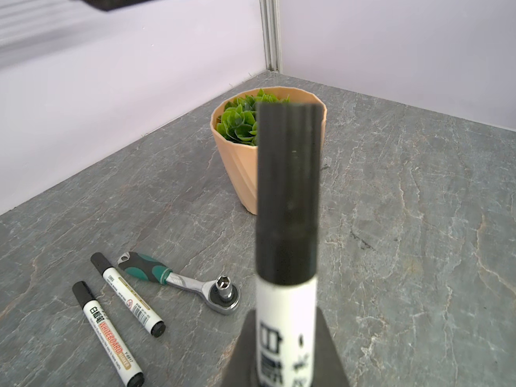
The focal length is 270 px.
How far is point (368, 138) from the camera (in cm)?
47.5
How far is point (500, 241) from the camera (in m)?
0.305
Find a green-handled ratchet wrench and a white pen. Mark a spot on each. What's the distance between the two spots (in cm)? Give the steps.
Green-handled ratchet wrench: at (178, 279), depth ≈ 28.9 cm
White pen: at (285, 350), depth ≈ 5.6 cm
Offset across the image ≈ 13.1 cm
Depth offset = 28.9 - 5.6 = 23.3 cm
Distance = sqrt(offset across the image^2 + depth offset^2) = sqrt(13.1^2 + 23.3^2) = 26.7 cm
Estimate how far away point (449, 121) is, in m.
0.496
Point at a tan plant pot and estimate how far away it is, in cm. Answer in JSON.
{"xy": [243, 171], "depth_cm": 29.3}
